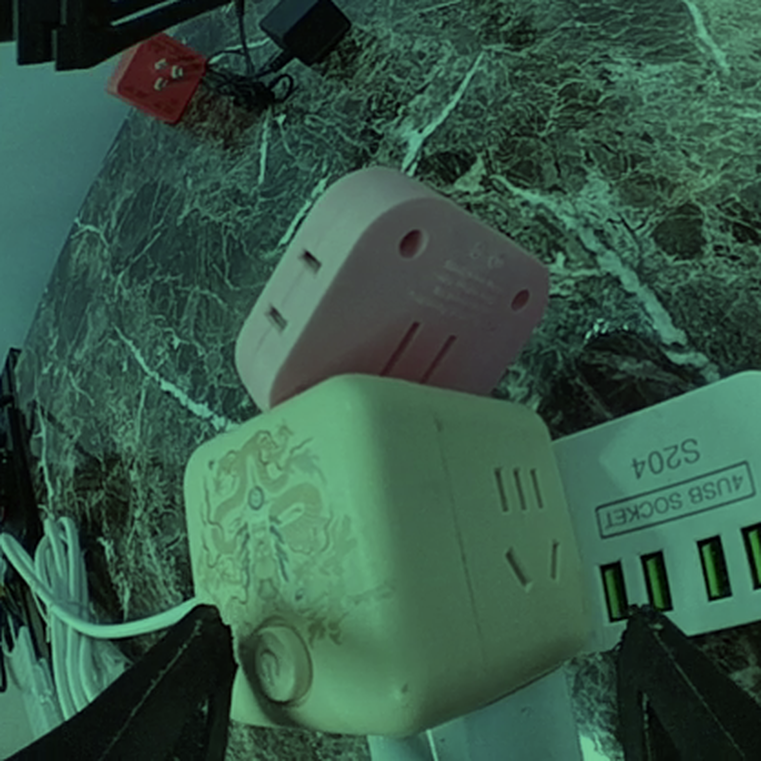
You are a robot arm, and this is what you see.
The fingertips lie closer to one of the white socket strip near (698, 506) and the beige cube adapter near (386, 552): the beige cube adapter.
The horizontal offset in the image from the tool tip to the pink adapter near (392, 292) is 7 mm to the left.
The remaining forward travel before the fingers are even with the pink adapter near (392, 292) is 47 mm.
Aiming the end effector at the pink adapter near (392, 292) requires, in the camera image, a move up.
